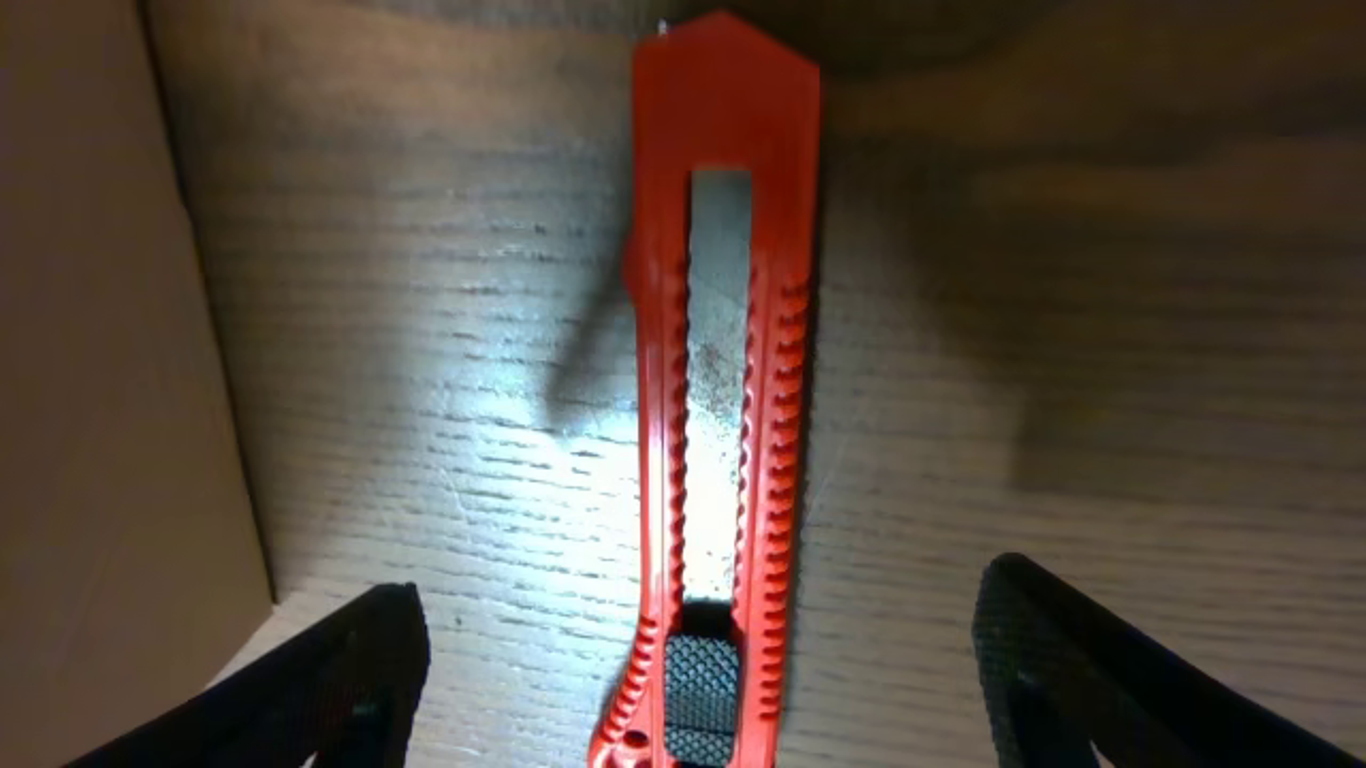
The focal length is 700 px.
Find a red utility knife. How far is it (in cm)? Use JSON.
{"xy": [728, 88], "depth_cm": 8.5}
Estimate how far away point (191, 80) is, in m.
0.105
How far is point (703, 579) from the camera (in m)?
0.119
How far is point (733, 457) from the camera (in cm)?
10.9
